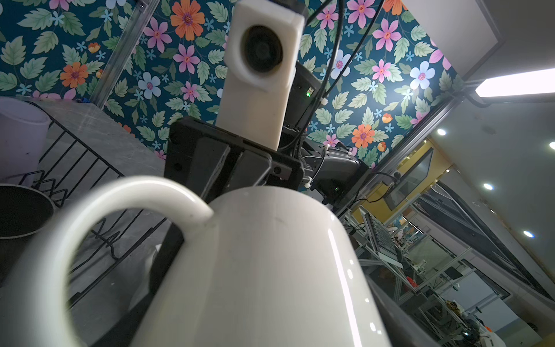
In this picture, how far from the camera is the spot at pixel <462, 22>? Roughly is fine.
29 in

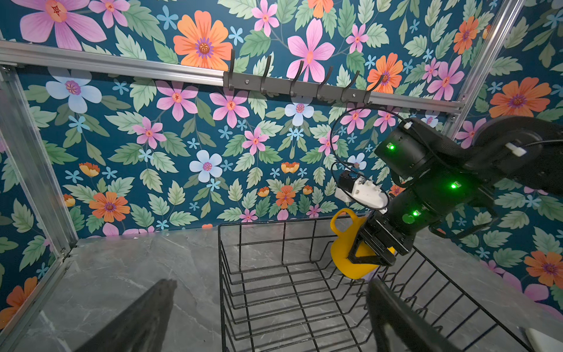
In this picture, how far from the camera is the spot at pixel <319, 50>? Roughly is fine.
19 in

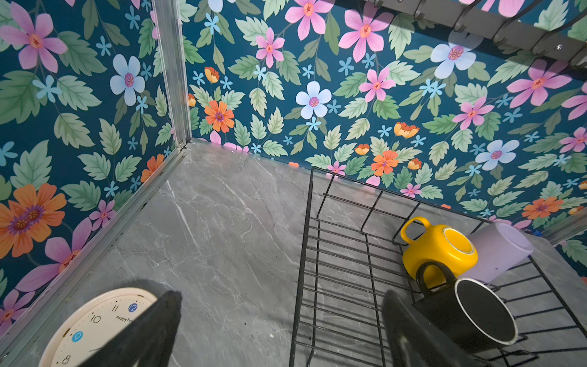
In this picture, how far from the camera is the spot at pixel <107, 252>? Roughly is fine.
14 in

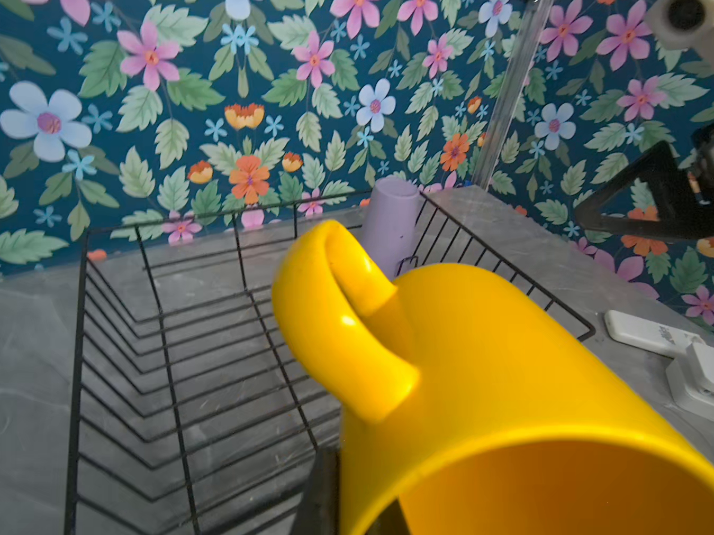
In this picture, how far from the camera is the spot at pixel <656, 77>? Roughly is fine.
23 in

